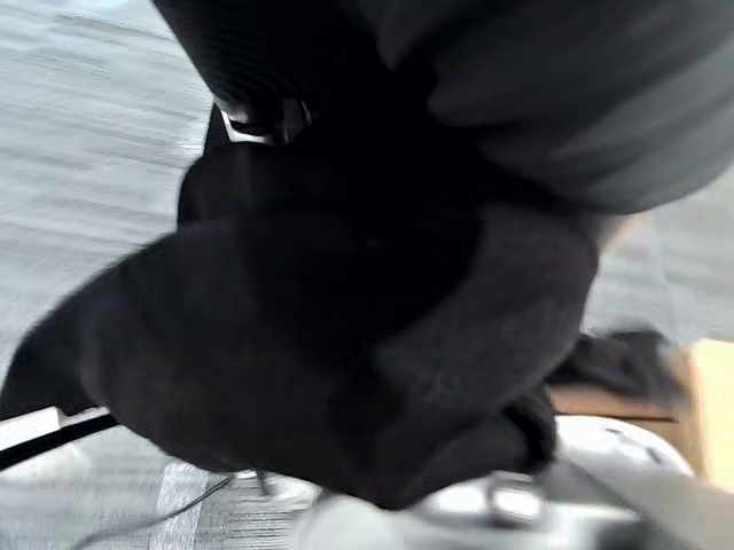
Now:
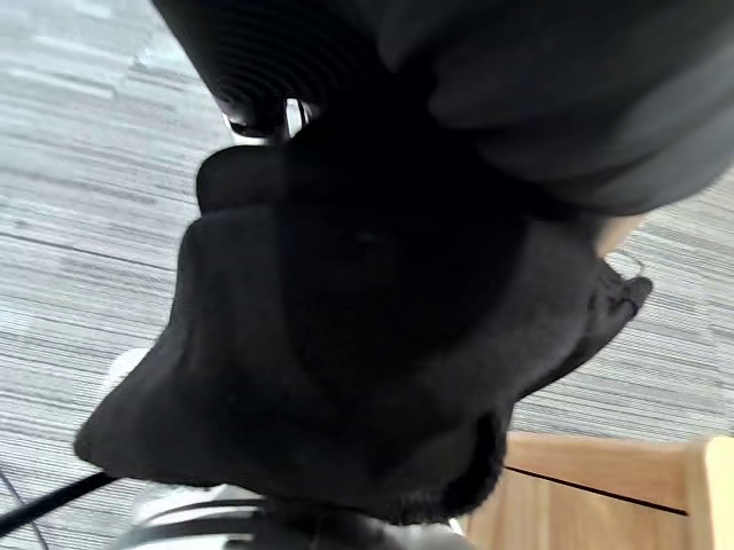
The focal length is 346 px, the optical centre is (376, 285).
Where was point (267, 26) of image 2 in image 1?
on the gripper
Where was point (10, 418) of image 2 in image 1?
out of view
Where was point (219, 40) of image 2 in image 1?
on the gripper
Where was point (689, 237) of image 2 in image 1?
hidden
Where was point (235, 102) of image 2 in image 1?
on the gripper
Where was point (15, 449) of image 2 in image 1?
out of view
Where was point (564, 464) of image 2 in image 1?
hidden
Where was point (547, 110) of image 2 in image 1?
on the gripper
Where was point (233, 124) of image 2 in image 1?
on the gripper
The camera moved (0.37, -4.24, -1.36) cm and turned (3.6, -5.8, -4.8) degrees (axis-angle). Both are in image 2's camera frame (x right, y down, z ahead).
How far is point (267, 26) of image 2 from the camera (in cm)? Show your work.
Same point in image 1: it moves with the camera, so can't triangulate
Estimated depth ≈ 6.1 cm
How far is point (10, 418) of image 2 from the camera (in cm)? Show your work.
Same point in image 1: out of view, so can't triangulate
Estimated depth ≈ 52.6 cm
